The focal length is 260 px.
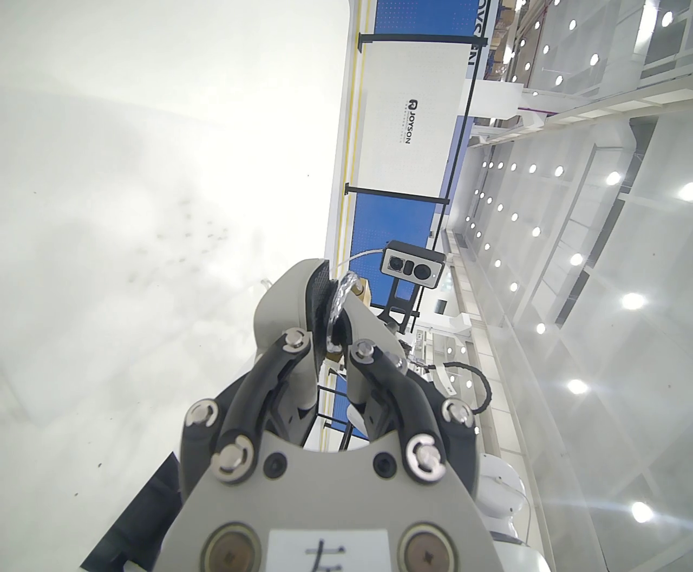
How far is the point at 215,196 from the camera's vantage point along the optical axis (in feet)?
0.89

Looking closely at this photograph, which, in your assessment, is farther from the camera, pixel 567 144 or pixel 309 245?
pixel 567 144

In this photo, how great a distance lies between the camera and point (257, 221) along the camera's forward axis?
36.0 cm

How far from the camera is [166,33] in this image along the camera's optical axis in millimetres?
176

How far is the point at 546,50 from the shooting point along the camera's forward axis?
14.506 ft

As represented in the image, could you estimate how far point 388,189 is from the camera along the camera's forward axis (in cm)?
291.1

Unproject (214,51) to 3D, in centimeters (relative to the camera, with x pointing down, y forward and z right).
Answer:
(-21.2, 22.0, -11.2)

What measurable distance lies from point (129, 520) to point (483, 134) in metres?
7.42

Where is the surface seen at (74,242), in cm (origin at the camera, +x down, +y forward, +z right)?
(-2.8, 15.9, -17.2)

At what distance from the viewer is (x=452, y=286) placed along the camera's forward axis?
665.5cm

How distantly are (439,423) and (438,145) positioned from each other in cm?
306.1

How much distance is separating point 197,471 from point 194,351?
0.28 meters

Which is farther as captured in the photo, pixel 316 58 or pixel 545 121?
pixel 545 121

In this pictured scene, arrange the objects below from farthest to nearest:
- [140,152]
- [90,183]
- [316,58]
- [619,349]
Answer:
[619,349], [316,58], [140,152], [90,183]

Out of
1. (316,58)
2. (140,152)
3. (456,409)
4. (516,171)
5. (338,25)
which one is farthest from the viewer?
(516,171)

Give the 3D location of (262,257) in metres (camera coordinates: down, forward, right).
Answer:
(-0.045, 0.399, -0.117)

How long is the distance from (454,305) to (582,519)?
173.74 inches

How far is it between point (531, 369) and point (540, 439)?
3.986 feet

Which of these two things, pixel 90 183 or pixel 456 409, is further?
pixel 90 183

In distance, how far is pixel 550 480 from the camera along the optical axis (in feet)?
12.86

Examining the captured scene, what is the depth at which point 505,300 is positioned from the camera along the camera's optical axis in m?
5.92

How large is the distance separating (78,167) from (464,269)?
7.67 m

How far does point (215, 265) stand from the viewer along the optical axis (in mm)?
298
